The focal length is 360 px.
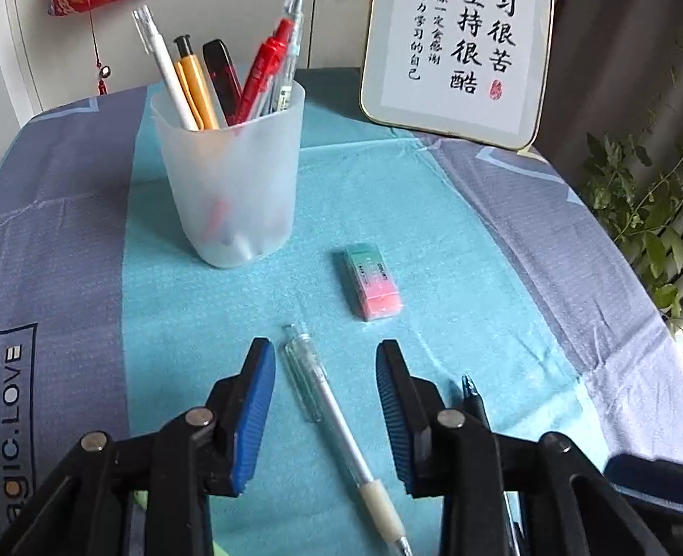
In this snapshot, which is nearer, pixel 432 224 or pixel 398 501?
pixel 398 501

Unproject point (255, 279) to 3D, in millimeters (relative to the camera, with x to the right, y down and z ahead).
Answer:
(-49, 1, 202)

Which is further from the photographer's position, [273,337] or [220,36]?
[220,36]

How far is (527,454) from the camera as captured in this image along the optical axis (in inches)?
2.78

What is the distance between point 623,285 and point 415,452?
0.937 ft

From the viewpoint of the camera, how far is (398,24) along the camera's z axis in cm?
26.7

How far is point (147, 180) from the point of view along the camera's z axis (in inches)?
9.35

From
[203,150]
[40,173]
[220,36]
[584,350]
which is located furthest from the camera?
[220,36]

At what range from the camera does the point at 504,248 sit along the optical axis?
24.4cm

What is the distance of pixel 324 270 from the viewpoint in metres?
0.213

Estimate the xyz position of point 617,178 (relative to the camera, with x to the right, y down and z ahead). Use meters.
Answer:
(0.429, -0.146, 0.418)

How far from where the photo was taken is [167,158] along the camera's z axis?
0.150 metres

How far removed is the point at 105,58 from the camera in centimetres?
42.0

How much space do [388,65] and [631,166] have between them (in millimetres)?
466

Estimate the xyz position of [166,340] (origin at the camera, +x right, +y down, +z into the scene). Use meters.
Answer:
(-0.092, 0.034, 0.171)

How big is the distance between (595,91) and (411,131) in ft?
1.994

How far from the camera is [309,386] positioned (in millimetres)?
170

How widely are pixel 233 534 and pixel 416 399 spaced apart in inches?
4.30

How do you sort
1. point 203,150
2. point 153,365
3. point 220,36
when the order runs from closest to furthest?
point 203,150 < point 153,365 < point 220,36

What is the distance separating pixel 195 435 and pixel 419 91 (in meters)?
0.329

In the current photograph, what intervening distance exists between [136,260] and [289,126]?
0.415ft

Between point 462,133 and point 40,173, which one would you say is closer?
point 40,173

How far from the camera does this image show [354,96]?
345 millimetres
